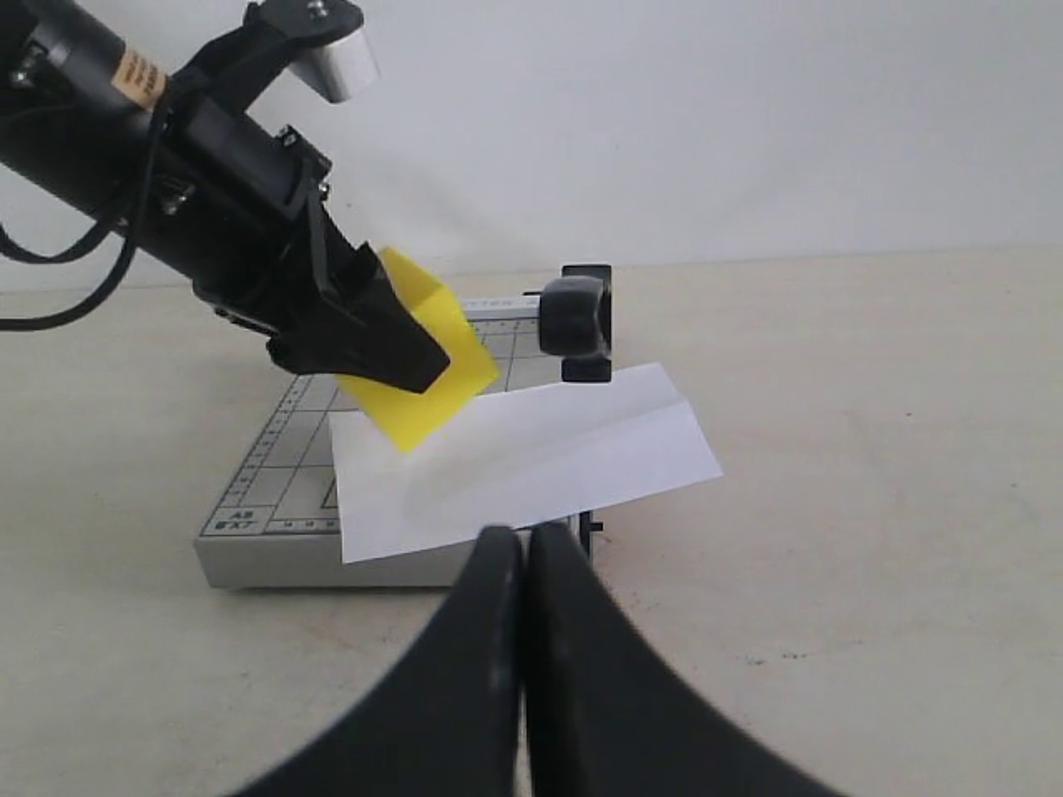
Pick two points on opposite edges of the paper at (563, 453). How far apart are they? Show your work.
True size ~ 17.8 cm
Endpoints: (337, 489), (702, 432)
Size in the image = sqrt((702 - 337)**2 + (489 - 432)**2) = 369 px
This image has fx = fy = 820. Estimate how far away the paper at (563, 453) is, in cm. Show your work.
Distance = focal length * true size / size in the image = 820 * 17.8 / 369 = 39.6 cm
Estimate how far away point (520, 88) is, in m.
0.610
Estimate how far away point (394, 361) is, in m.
0.346
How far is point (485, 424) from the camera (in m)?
0.431
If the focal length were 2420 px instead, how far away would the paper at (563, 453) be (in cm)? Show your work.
Distance = focal length * true size / size in the image = 2420 * 17.8 / 369 = 116.7 cm
